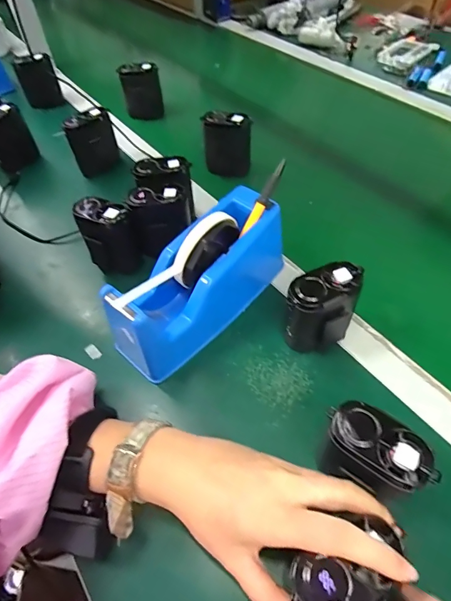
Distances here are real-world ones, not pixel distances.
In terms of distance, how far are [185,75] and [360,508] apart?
1.416 metres

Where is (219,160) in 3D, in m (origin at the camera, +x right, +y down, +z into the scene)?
(-0.009, -0.210, 0.578)

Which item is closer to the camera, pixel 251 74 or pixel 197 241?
pixel 197 241

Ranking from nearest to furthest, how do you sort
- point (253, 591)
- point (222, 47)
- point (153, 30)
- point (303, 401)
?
point (253, 591)
point (303, 401)
point (222, 47)
point (153, 30)

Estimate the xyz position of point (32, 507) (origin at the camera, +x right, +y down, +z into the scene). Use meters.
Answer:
(-0.128, 0.137, 0.253)

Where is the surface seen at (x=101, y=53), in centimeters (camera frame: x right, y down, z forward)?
(-52.3, -103.9, 159.8)

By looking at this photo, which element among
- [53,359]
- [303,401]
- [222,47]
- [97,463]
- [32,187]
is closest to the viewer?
[97,463]

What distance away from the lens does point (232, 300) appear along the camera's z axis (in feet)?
1.327

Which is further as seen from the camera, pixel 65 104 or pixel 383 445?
pixel 65 104

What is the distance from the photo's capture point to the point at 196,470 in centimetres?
25.1

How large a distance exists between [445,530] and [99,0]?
192.5 cm

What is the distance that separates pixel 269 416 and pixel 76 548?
0.184 metres

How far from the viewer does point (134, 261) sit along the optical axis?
1.545ft

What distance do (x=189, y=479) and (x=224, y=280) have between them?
183 millimetres

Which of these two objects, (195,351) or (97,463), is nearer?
(97,463)

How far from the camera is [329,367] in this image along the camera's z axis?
0.382 m

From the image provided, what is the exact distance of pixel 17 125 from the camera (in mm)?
613

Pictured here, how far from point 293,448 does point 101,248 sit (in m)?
0.298

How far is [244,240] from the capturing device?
1.238ft

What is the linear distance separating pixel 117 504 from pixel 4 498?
0.071 metres

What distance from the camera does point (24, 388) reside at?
0.927 ft

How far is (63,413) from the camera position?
275 millimetres

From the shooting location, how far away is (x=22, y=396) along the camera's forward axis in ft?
0.904
